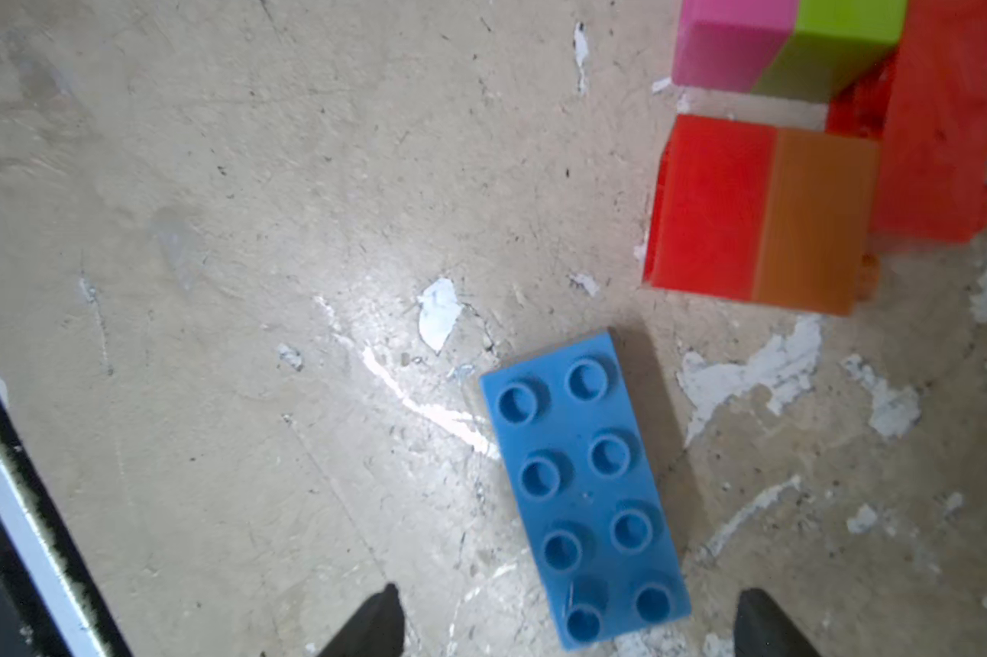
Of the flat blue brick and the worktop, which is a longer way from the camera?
That would be the worktop.
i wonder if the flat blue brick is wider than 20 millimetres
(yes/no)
Yes
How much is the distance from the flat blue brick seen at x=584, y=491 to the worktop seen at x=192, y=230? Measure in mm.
It's about 124 millimetres.
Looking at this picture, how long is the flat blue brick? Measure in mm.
It's 63 millimetres long.
